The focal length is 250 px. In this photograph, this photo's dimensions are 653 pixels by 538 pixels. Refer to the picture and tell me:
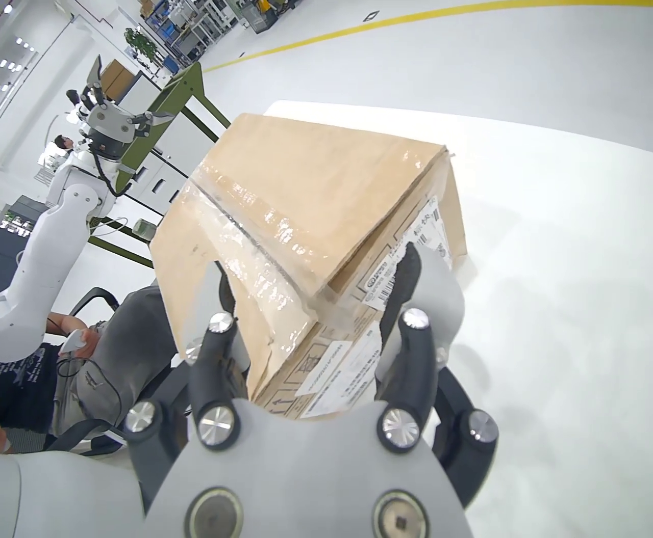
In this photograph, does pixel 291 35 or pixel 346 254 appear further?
pixel 291 35

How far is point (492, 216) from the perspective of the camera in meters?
0.26

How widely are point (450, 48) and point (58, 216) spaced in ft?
6.19

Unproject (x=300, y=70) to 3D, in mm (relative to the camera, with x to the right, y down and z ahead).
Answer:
(-160, -1750, 2167)

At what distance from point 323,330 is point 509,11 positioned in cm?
203.5

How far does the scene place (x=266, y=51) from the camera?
2.92 metres

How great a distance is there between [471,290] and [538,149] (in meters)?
0.18

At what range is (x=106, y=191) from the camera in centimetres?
43.0

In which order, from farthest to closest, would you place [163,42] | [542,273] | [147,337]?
[163,42], [147,337], [542,273]

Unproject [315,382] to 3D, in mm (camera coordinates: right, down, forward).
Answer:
(-2, 91, 178)

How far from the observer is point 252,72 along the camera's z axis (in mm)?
2796

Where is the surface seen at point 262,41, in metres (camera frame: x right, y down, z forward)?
(-0.745, -2.990, 3.160)

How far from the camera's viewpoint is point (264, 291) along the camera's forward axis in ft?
0.57

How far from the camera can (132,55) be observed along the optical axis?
4375mm

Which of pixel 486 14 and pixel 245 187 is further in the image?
pixel 486 14

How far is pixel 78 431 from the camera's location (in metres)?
0.56

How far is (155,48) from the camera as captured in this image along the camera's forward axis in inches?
165.00

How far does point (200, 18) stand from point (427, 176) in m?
6.05

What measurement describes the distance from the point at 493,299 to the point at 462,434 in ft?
0.69

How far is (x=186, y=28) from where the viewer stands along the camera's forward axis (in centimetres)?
401.7

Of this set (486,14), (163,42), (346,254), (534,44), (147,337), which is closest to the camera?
(346,254)

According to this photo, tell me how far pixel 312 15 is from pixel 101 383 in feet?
12.62

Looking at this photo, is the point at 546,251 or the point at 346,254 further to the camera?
the point at 546,251
